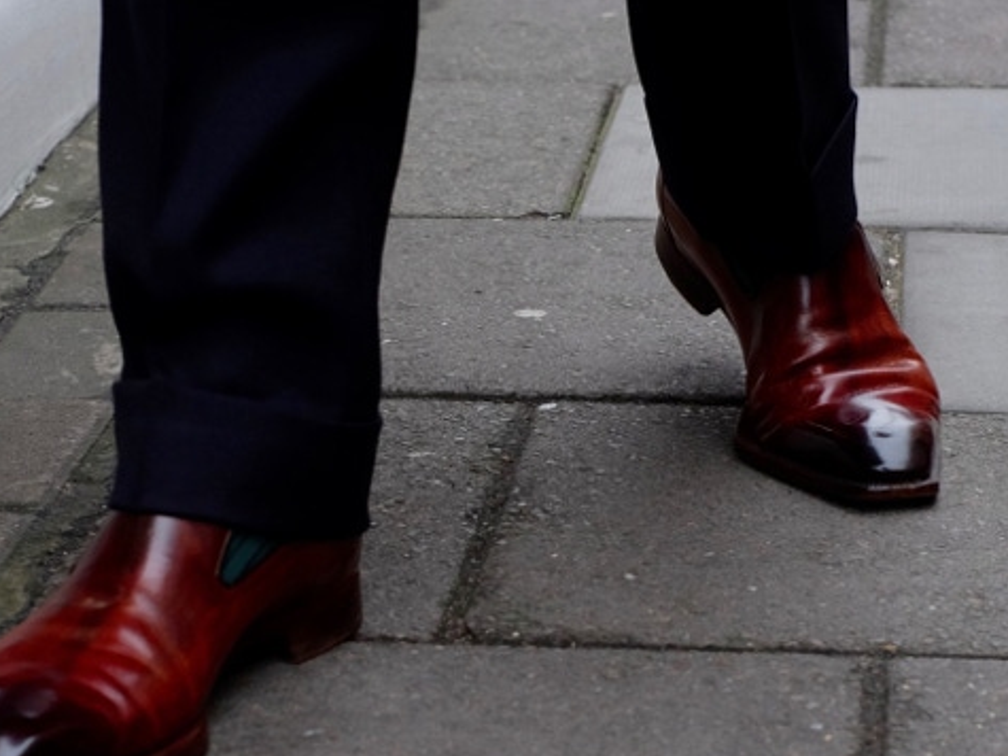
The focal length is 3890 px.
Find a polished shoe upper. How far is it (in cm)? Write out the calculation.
Location: (822, 372)
Edge pixels: (661, 185), (928, 500)
Span in pixels = √((928 - 661)² + (500 - 185)²) = 413 px
Actual span ≈ 27.2 cm
Distance from the camera = focal length × actual span / span in pixels = 3890 × 27.2 / 413 = 256.2 cm
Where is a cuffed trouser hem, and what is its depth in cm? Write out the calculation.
Location: (240, 464)
Edge pixels: (117, 438), (368, 489)
Span in pixels = √((368 - 117)² + (489 - 438)²) = 256 px
Actual span ≈ 14.7 cm
Distance from the camera = focal length × actual span / span in pixels = 3890 × 14.7 / 256 = 223.4 cm
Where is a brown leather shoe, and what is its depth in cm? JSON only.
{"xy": [134, 663], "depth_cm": 217.3}
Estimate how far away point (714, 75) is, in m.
2.514
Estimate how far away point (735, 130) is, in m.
2.538
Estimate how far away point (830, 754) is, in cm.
219.8
